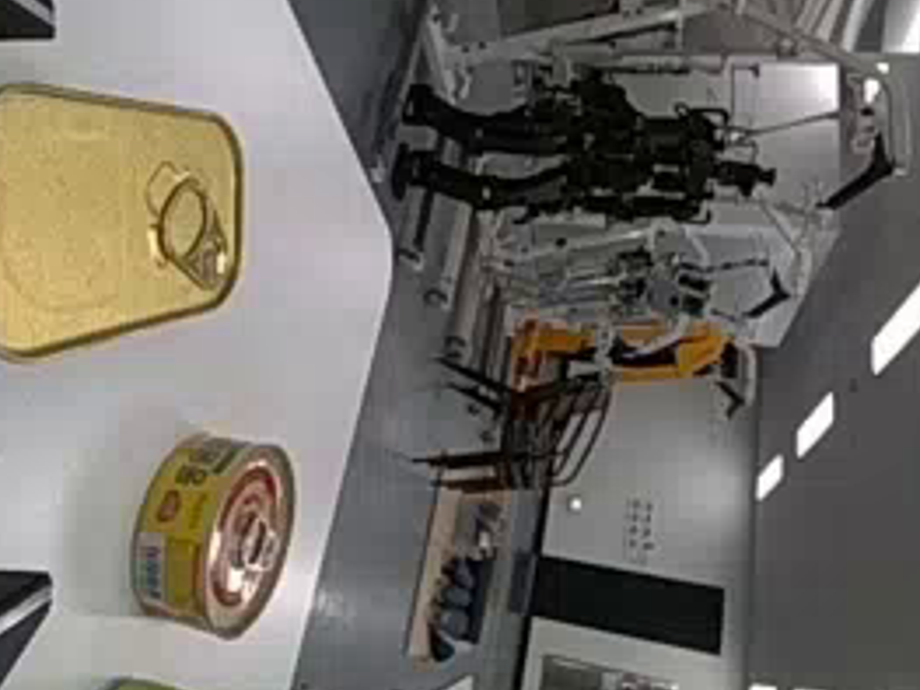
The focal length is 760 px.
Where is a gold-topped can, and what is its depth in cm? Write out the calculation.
Pixel: (12, 218)
Endpoints: (10, 89), (22, 358)
Size in the image = √((22 - 10)² + (358 - 89)²) = 269 px
Physical size ≈ 5.4 cm
Depth = focal length · physical size / size in the image = 760 · 5.4 / 269 = 15.3 cm
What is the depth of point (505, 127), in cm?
258.4
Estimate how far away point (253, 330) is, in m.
0.35
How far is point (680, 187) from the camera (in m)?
2.59
